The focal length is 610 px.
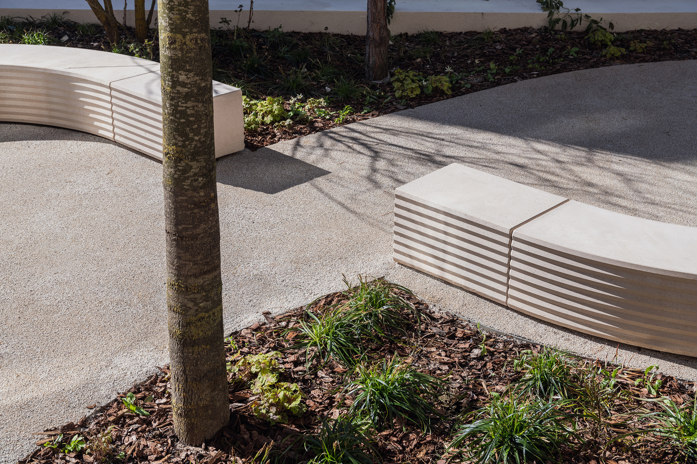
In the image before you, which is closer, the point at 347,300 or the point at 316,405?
the point at 316,405

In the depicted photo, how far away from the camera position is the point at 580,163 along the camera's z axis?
20.6 feet

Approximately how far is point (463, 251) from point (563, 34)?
6.73 meters

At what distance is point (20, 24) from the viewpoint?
985 cm

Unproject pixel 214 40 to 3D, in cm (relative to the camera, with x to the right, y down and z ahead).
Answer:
(-202, -290, 916)

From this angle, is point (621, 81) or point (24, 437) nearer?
point (24, 437)

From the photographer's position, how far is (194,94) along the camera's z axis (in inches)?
93.1

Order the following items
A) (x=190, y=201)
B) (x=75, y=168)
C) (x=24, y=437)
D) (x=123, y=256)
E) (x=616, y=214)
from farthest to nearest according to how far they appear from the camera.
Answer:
(x=75, y=168) > (x=123, y=256) > (x=616, y=214) > (x=24, y=437) > (x=190, y=201)

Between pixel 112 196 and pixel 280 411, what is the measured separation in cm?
347

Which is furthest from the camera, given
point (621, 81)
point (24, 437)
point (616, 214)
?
point (621, 81)

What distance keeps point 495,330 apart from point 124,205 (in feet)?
11.7

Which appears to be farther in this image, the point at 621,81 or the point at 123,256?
the point at 621,81

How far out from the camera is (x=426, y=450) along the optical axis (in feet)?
9.78

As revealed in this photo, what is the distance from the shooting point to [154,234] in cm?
512

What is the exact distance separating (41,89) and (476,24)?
659cm

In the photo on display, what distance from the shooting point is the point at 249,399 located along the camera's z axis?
326cm

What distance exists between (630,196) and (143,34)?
7.30m

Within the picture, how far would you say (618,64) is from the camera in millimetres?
8664

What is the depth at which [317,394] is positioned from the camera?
3326 mm

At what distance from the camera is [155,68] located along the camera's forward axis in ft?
22.9

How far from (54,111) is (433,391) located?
231 inches

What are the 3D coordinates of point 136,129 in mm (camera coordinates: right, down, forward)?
(-2268, -1096, 6492)

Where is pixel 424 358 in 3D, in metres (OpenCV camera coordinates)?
(0.45, 0.76, 3.62)
